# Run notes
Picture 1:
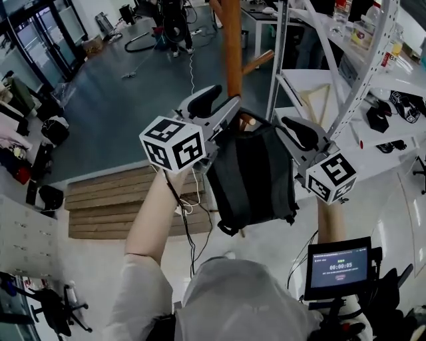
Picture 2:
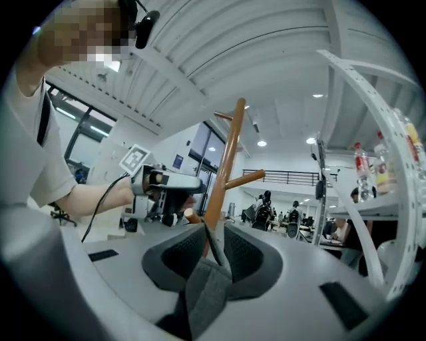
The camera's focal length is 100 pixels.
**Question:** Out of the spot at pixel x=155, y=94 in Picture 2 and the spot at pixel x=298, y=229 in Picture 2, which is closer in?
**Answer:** spot at pixel x=155, y=94 in Picture 2

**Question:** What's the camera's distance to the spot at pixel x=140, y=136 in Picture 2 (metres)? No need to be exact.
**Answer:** 2.3

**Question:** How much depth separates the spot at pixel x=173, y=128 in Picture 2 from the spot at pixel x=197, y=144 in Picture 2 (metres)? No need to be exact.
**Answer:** 2.0

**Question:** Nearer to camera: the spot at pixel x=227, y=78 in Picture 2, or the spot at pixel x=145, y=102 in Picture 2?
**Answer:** spot at pixel x=227, y=78 in Picture 2

